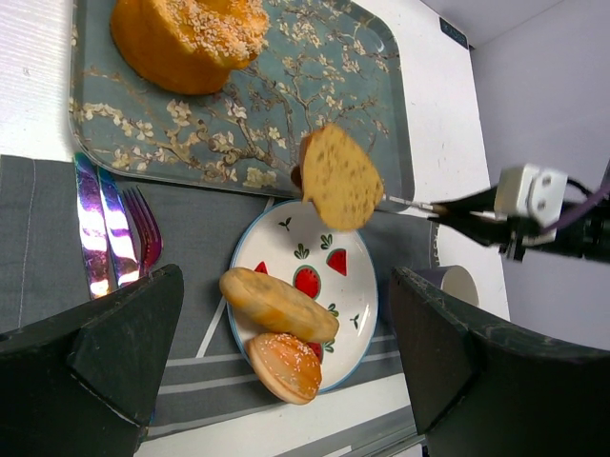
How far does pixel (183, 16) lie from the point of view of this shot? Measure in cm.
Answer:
28.5 cm.
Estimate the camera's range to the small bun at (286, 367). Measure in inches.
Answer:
12.7 in.
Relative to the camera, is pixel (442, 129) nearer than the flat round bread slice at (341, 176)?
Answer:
No.
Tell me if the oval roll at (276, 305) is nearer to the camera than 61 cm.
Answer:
Yes.
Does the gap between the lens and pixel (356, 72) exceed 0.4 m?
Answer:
Yes.
